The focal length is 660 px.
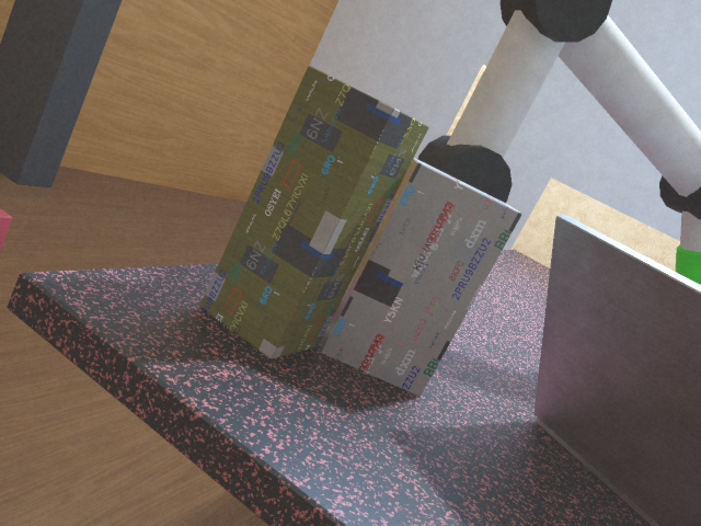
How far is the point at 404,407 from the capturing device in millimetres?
525

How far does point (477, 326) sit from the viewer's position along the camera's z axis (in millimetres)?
893

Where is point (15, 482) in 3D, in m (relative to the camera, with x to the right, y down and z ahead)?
(-0.704, 0.462, 1.386)

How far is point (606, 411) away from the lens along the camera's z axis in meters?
0.541

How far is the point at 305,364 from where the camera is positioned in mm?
511

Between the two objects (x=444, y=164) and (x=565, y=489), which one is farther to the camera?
(x=444, y=164)

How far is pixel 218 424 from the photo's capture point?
1.238 ft

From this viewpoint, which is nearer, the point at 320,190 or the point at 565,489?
the point at 320,190

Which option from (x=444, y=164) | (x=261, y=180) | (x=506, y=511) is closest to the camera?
(x=506, y=511)

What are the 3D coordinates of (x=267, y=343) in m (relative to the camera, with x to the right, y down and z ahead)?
(-0.062, 0.060, 0.491)

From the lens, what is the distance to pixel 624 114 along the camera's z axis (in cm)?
69.8

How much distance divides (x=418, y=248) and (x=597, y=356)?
0.168 metres

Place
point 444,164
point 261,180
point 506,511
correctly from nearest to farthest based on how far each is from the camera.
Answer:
1. point 506,511
2. point 261,180
3. point 444,164

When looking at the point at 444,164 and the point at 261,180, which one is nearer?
the point at 261,180

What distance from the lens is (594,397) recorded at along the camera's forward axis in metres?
0.549

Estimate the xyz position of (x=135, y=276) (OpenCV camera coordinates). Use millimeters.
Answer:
(-168, 11, 515)

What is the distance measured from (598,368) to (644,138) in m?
0.310

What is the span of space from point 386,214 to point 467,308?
0.102 meters

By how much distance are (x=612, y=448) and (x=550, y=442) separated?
0.068m

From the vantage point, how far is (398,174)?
508mm

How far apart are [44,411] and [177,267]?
127.8 centimetres

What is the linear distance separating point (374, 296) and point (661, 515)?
0.285m

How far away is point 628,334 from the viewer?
49.2cm
